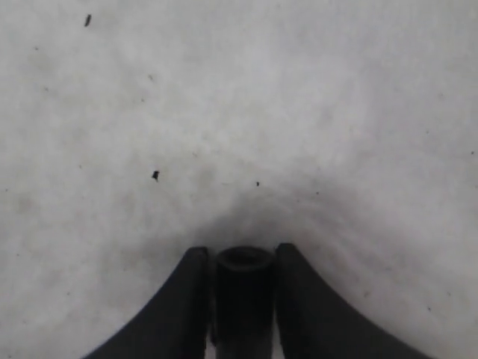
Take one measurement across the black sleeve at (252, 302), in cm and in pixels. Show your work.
True size ≈ 1.7 cm
Edges: (215, 302), (273, 302)
Apparent size = 273 - 215 = 58 px
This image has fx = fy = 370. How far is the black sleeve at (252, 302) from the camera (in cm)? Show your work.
Distance from the camera = focal length * true size / apparent size = 370 * 1.7 / 58 = 10.8 cm
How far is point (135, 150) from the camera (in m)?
0.11
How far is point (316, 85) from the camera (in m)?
0.11
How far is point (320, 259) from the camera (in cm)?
11.7
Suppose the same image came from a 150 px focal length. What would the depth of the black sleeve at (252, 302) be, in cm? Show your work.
Distance from the camera = focal length * true size / apparent size = 150 * 1.7 / 58 = 4.4 cm
